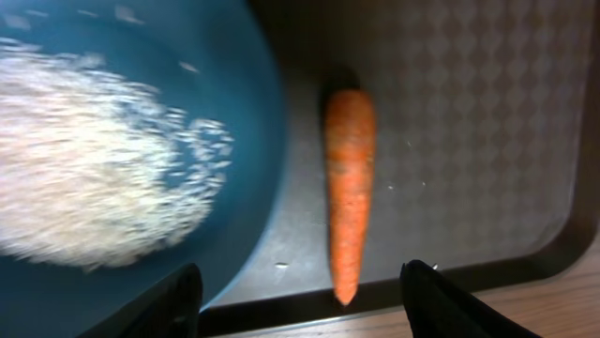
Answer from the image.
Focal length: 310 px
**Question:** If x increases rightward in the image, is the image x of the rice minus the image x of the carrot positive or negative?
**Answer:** negative

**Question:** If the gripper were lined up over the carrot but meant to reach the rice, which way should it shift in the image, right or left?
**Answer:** left

